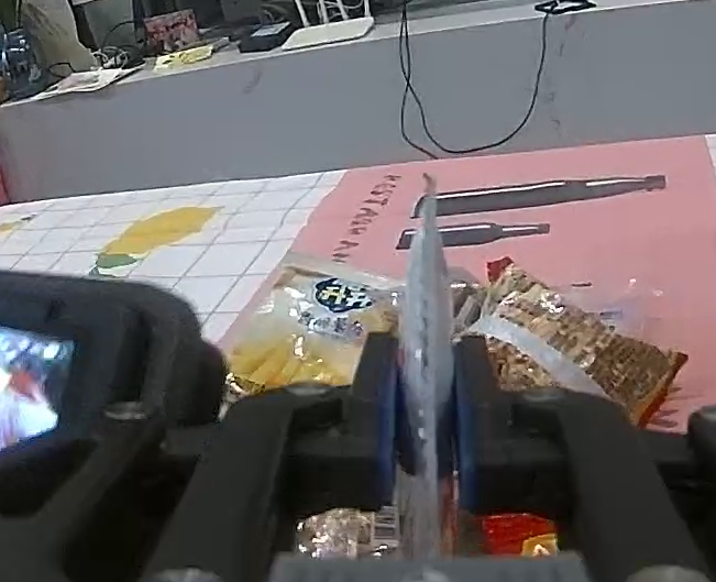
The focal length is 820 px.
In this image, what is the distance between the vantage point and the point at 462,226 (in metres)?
0.524

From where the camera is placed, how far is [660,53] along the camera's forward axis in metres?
1.417

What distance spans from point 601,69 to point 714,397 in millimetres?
1271

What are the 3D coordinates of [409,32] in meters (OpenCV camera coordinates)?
(0.097, -0.499, 1.546)

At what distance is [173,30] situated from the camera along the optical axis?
77.39 inches

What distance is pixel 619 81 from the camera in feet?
4.812

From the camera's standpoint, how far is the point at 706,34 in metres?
1.372

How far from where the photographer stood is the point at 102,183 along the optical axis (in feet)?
6.338

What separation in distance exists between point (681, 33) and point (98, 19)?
1485 millimetres

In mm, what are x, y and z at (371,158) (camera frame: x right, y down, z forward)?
(27, -273, 1698)

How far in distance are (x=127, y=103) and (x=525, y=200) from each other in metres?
1.467

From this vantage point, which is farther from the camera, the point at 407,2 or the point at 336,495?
the point at 407,2

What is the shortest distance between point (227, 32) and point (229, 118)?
11.87 inches

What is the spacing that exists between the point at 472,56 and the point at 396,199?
102.9cm

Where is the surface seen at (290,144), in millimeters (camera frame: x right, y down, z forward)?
(-144, -308, 1733)

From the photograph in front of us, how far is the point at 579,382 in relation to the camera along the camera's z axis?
0.931 ft

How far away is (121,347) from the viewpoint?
150mm

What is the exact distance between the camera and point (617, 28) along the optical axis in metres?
1.418

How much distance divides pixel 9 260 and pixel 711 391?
1.830 feet
